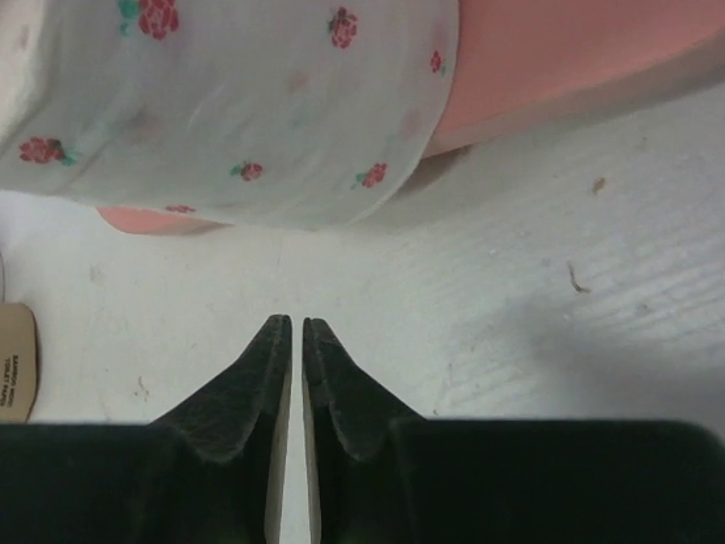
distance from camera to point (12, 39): 92 mm
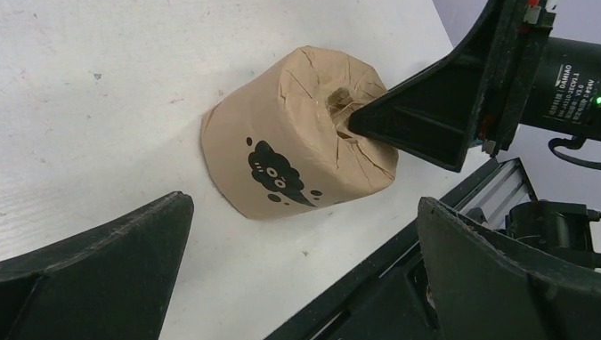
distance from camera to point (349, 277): 364 mm
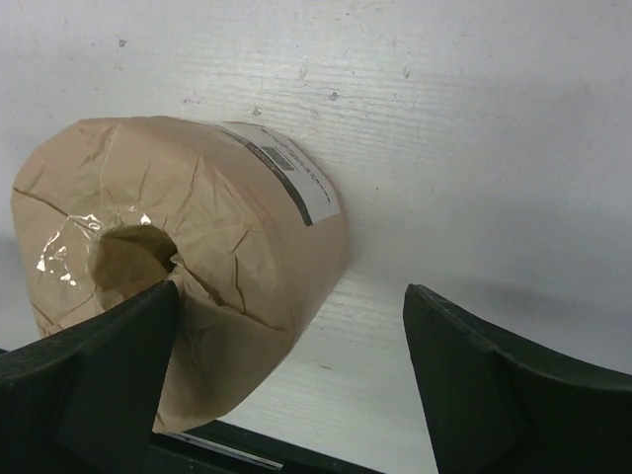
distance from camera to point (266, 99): 232 mm
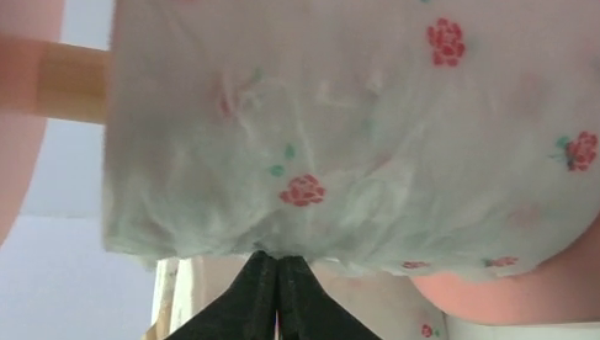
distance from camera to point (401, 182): 110 mm
